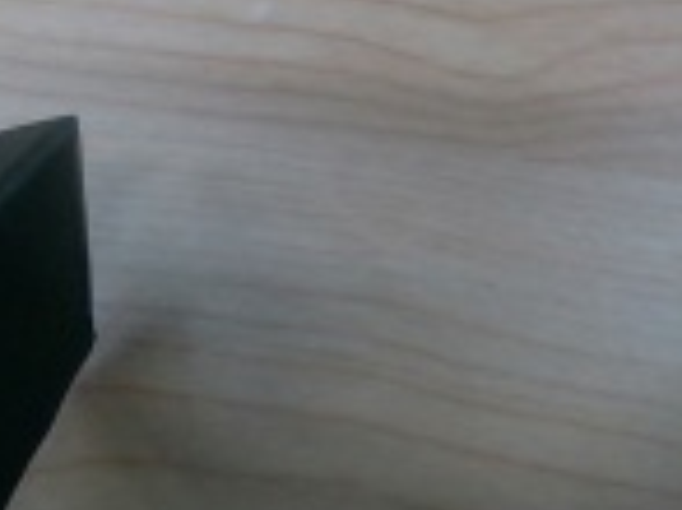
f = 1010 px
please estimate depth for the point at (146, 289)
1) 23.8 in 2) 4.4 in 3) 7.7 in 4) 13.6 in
2)
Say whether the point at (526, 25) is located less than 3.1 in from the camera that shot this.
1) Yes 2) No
2)
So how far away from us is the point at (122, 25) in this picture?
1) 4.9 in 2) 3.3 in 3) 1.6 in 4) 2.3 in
1)
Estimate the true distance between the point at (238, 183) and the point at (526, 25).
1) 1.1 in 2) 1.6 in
2)
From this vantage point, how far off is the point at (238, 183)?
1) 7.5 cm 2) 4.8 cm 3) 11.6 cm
3)
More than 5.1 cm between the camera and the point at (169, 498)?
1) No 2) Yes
2)
